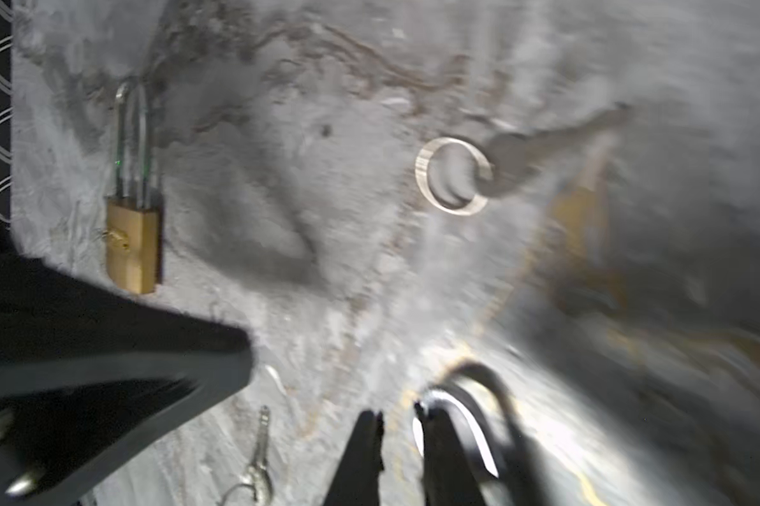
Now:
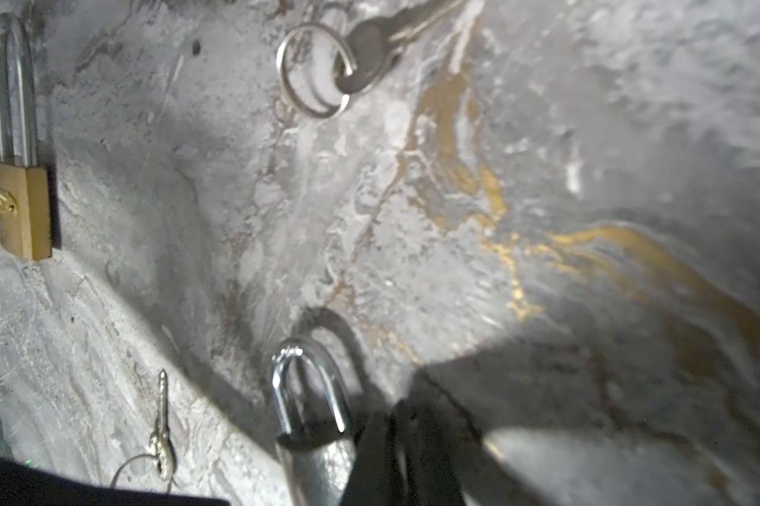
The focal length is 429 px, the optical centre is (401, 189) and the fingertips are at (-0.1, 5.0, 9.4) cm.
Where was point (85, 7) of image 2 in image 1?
[211, 80]
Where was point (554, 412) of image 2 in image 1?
[674, 488]
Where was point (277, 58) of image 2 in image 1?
[412, 155]
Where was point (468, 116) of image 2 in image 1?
[598, 227]
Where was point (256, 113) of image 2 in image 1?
[384, 194]
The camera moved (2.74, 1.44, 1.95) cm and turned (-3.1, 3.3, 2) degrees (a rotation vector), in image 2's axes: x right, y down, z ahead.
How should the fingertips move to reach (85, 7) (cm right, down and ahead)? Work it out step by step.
In image 1: (211, 80)
Lens distortion: small
With the camera's turn undone = (211, 80) rotated by (3.1, -3.3, -2) degrees = (173, 59)
Disparity in x = 173 - 85 = 88 px
Pixels from centre = 173 - 401 = -228 px
Depth = (focal length * move right - pixels from centre * move ahead) / disparity = (429 * 2.74 - (-228) * 1.95) / 88 = (1175.46 - (-444.6)) / 88 = 1620.06 / 88 = 18.4 cm
Right of the camera ≈ -13.6 cm
Down from the camera ≈ -7.3 cm
From the fingertips = (right, down, depth) - fingertips = (-13.6, -7.3, 18.4) - (-0.1, 5.0, 9.4) = (-13.5, -12.3, 9.0) cm
If I closed now, would that point be between the fingertips? no
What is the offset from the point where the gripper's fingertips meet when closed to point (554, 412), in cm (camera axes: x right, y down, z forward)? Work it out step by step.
In image 1: (674, 488)
Lens distortion: small
With the camera's turn undone = (674, 488) rotated by (3.1, -3.3, -2) degrees = (641, 437)
Disparity in x = 641 - 554 = 87 px
Pixels from centre = 641 - 401 = 240 px
Depth = (focal length * move right - pixels from centre * move ahead) / disparity = (429 * 2.74 - 240 * 1.95) / 87 = (1175.46 - 468) / 87 = 707.46 / 87 = 8.1 cm
Right of the camera ≈ 2.9 cm
Down from the camera ≈ 4.0 cm
From the fingertips = (right, down, depth) - fingertips = (2.9, 4.0, 8.1) - (-0.1, 5.0, 9.4) = (3.0, -1.0, -1.3) cm
If I closed now, would that point be between the fingertips? maybe
